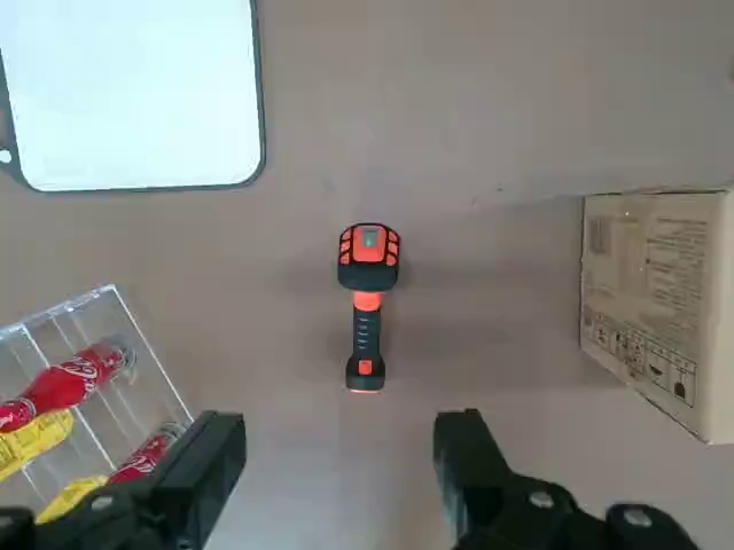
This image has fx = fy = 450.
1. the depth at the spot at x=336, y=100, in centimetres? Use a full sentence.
The estimated depth of the spot at x=336, y=100 from the camera is 53.2 centimetres.
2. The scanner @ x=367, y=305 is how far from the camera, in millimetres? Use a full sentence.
The estimated depth of the scanner @ x=367, y=305 from the camera is 497 millimetres.
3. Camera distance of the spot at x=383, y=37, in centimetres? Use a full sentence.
The distance from the camera to the spot at x=383, y=37 is 51.8 centimetres.
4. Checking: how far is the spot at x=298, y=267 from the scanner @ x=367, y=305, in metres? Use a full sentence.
As the crow flies, the spot at x=298, y=267 to the scanner @ x=367, y=305 is 0.123 metres.
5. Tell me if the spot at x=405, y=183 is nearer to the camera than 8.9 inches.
Nope.
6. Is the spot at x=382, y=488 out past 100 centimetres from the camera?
Nope.
